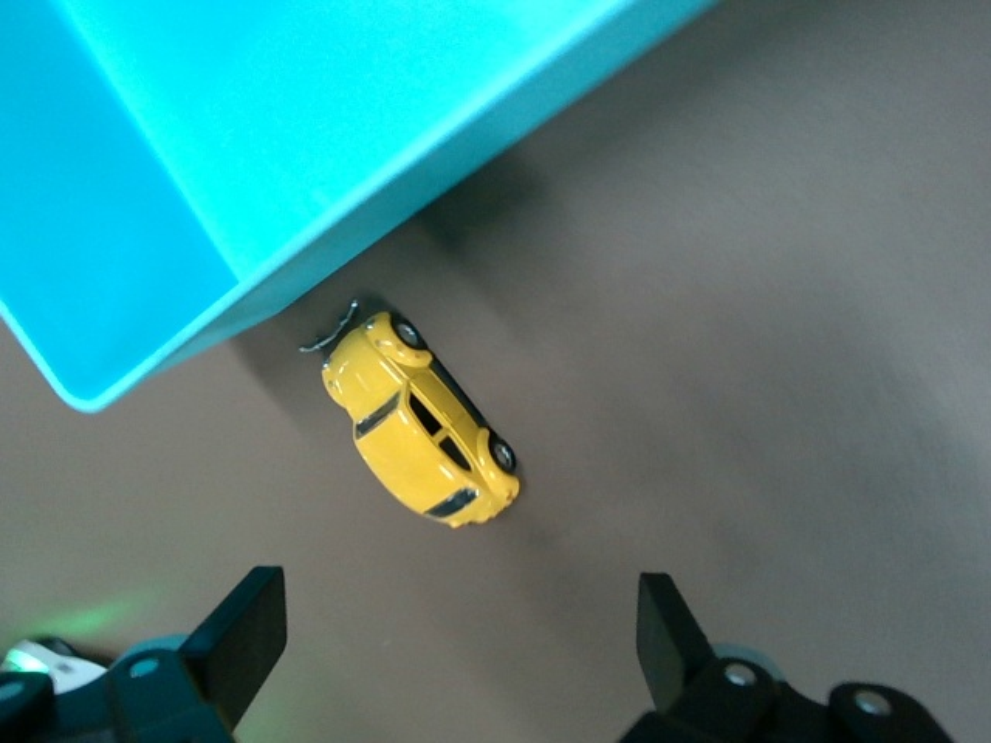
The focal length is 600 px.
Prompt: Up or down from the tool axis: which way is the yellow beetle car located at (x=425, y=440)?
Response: up

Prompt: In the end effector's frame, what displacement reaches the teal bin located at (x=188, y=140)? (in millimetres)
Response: left: 133, up: 161 and forward: 123

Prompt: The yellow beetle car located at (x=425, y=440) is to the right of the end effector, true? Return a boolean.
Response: False

